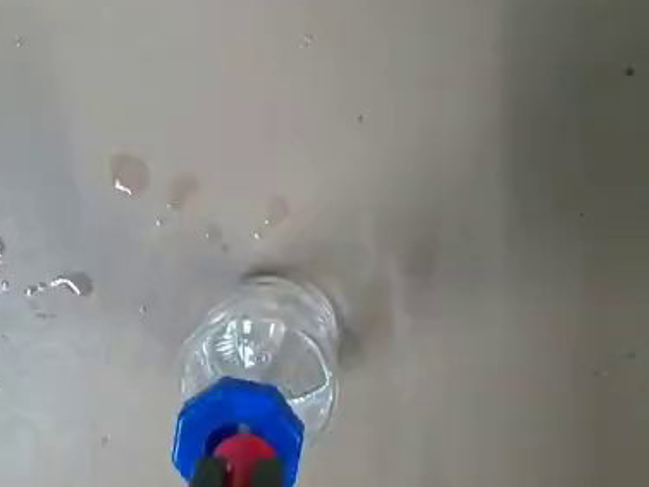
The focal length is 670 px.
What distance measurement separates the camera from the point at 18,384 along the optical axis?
11.31 inches

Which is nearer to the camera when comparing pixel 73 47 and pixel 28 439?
pixel 73 47

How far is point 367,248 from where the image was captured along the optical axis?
27.4 cm

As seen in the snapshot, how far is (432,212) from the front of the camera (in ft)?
0.889

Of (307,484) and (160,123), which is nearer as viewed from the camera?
(160,123)

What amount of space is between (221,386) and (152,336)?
4.59 inches

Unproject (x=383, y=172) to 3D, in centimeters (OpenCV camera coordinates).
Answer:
(2.3, -2.8, 26.9)

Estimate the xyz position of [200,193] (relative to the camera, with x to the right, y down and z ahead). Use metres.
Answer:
(-0.051, -0.020, 0.272)

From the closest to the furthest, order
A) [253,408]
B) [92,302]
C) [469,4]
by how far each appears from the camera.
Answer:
[253,408] → [469,4] → [92,302]

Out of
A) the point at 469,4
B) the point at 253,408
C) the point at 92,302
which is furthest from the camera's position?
the point at 92,302

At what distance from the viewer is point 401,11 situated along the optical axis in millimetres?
259

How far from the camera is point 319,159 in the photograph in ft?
0.882

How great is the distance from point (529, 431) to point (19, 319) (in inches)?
8.82

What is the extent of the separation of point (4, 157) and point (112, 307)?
78 mm

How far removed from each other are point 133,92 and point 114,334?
10.3 cm

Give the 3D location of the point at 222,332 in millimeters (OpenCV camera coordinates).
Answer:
(-34, 30, 219)

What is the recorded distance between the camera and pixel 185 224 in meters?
0.274

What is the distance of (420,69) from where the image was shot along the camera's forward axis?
26.3 centimetres

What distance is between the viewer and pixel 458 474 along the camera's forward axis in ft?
0.945

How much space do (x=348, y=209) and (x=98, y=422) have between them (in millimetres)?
146

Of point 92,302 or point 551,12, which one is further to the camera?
point 92,302

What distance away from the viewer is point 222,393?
0.173 meters

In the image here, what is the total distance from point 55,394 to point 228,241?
0.105 meters
